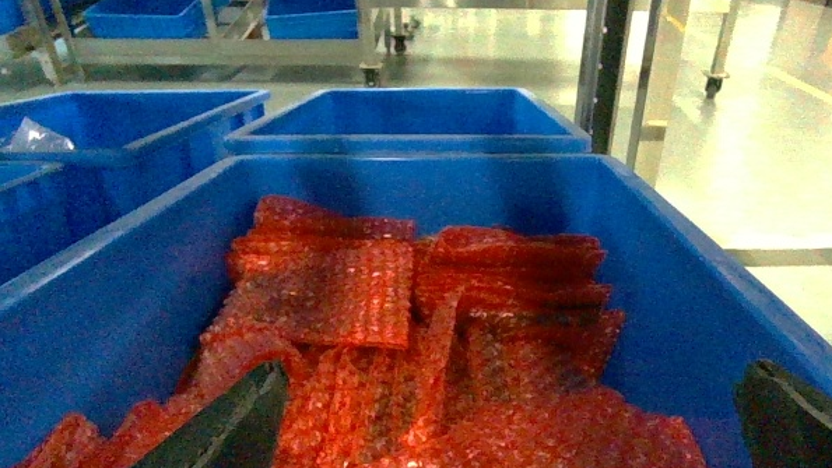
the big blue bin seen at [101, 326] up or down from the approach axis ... down
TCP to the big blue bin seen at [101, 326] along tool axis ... 15.5 cm
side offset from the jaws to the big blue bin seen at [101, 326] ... 20.2 cm to the left
